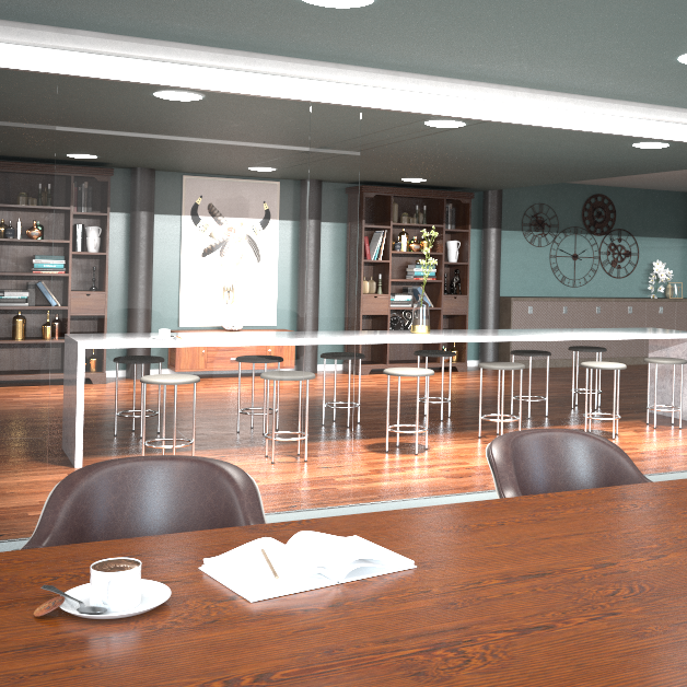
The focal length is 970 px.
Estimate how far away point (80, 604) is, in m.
1.300
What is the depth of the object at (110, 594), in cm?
132.4
